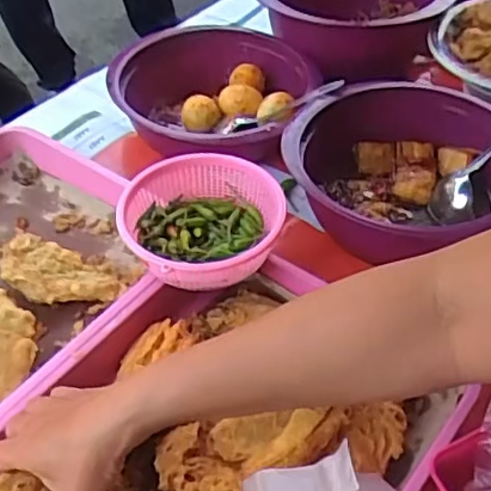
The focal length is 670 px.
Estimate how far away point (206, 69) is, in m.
0.724
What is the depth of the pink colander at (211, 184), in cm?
57.3
